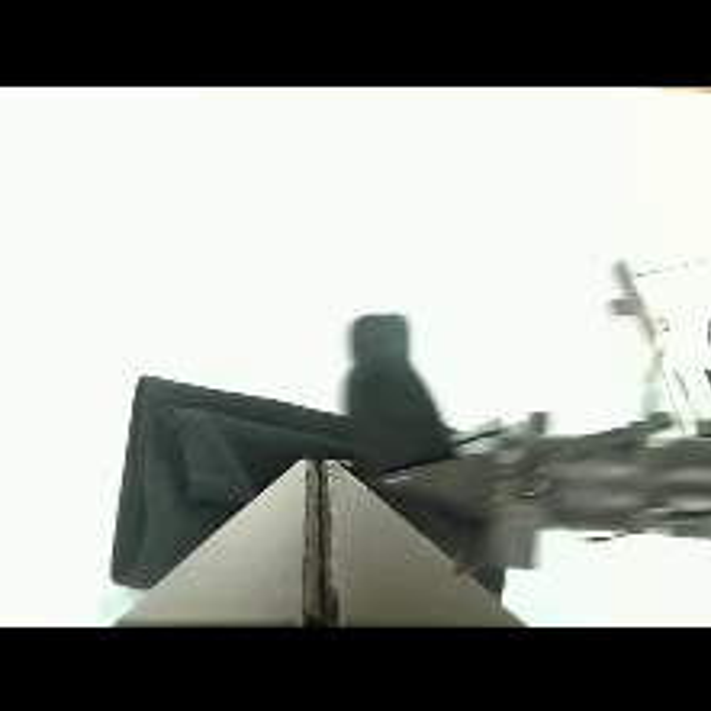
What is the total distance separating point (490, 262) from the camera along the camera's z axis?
30.52 inches

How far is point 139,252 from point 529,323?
16.09 inches

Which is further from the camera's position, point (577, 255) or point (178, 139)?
point (577, 255)

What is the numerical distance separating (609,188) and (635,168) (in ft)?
0.247

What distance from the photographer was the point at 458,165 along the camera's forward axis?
0.786 meters

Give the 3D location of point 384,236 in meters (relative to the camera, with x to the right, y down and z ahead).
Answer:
(0.026, -0.107, 0.697)

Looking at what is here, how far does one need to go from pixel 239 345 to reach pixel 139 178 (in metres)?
0.142

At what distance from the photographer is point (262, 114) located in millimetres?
647

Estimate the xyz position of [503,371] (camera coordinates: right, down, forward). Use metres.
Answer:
(0.142, 0.016, 0.747)

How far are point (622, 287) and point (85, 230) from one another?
0.623 meters

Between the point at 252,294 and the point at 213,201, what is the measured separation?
78 mm

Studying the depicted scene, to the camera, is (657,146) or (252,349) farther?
(657,146)

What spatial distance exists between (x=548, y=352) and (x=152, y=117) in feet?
1.464

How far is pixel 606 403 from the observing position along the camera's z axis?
831 mm

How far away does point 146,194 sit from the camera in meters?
0.562

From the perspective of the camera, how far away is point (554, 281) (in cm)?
83.1

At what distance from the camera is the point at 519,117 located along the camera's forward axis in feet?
2.865

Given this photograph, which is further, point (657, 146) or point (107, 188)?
point (657, 146)

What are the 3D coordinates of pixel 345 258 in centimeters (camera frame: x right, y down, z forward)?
(-0.8, -8.2, 66.2)

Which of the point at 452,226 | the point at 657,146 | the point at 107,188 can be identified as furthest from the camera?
the point at 657,146

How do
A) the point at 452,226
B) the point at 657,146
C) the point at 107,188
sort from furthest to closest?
the point at 657,146 → the point at 452,226 → the point at 107,188

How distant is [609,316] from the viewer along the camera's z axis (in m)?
0.875

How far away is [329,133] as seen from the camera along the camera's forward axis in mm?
692
